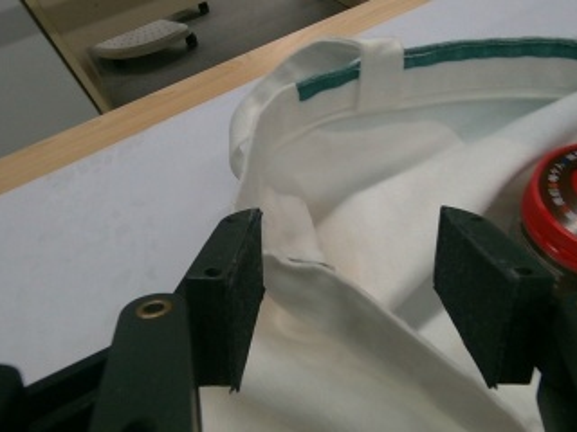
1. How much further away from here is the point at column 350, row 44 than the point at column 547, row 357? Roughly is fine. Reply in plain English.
Estimated 12 cm.
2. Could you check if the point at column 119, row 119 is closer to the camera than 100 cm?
yes
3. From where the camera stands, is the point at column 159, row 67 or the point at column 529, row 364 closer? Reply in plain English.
I'd say the point at column 529, row 364.
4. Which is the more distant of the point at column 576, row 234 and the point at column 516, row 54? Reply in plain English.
I'd go with the point at column 516, row 54.
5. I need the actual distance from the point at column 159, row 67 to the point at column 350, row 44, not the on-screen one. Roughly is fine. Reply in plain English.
Straight line: 167 cm.
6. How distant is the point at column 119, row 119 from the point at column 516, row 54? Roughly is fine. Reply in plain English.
The distance is about 37 cm.
